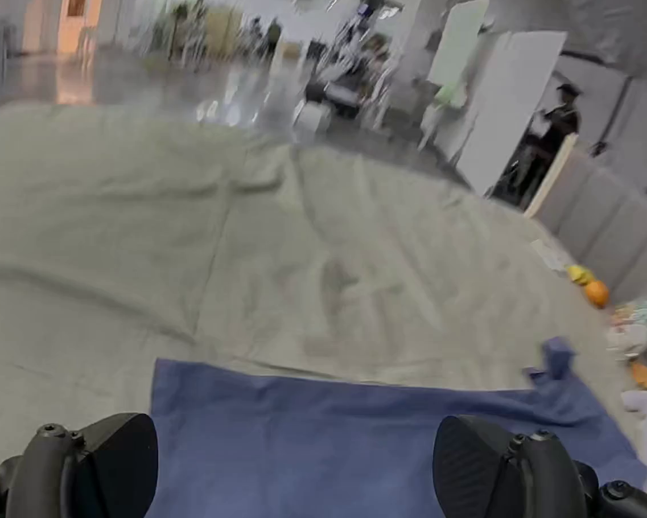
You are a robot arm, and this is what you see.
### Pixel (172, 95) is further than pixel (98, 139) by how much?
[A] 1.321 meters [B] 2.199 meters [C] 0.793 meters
B

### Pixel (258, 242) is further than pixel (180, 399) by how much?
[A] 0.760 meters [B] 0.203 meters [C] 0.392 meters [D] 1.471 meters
B

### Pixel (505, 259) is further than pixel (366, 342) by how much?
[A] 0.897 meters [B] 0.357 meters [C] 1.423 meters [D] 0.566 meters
B

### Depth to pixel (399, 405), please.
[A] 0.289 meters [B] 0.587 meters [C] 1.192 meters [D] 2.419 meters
A

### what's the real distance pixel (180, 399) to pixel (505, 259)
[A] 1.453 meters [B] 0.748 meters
B

